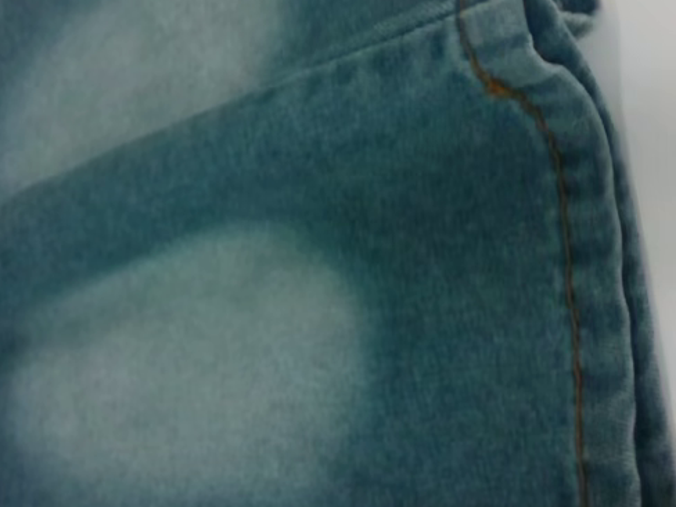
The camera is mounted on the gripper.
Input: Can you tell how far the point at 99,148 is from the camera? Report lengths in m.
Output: Approximately 0.330 metres.
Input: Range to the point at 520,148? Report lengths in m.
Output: Roughly 0.213 metres.
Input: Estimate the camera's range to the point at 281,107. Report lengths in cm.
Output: It's about 24.0 centimetres away.
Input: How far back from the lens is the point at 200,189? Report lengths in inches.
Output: Somewhere near 10.5 inches.
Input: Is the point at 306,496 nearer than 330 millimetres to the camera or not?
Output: yep
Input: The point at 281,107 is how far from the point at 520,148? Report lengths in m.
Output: That's roughly 0.070 metres.
